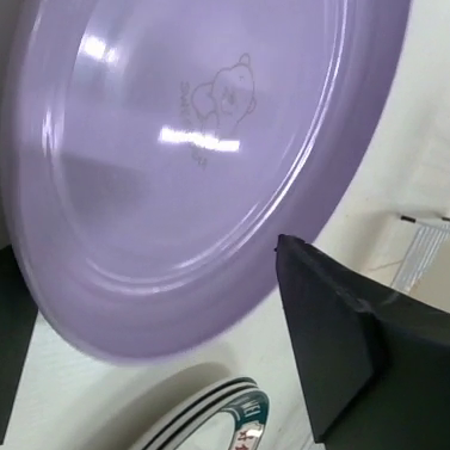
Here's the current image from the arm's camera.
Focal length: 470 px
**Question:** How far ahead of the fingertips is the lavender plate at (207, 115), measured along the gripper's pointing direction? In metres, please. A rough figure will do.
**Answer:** Looks like 0.05 metres.

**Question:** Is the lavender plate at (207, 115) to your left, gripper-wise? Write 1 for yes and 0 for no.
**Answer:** 0

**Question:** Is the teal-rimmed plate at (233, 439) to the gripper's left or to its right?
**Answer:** Right, that's it.

